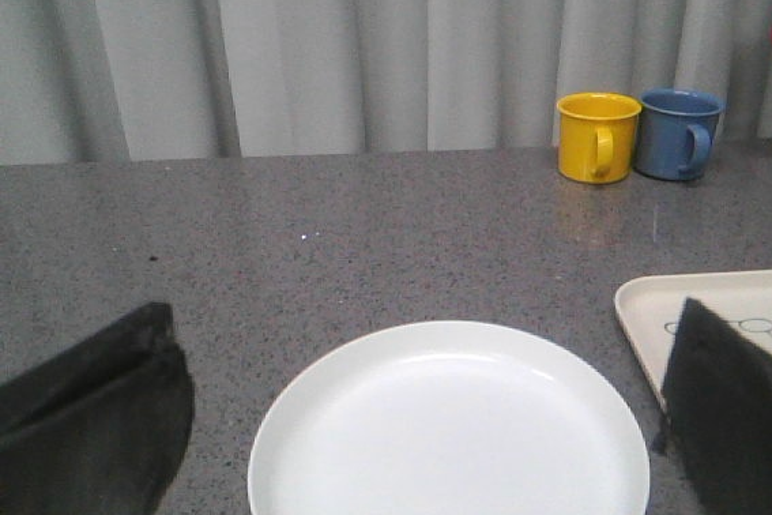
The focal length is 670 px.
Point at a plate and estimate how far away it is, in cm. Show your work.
Pixel: (440, 439)
Edges: (255, 441), (643, 441)
Size in pixels = 643 − 255 = 388 px
True size ≈ 18.8 cm
Distance from the camera = focal length × true size ÷ size in pixels = 670 × 18.8 ÷ 388 = 32.5 cm
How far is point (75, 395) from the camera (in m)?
0.072
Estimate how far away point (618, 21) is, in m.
0.679
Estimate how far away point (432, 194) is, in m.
0.629
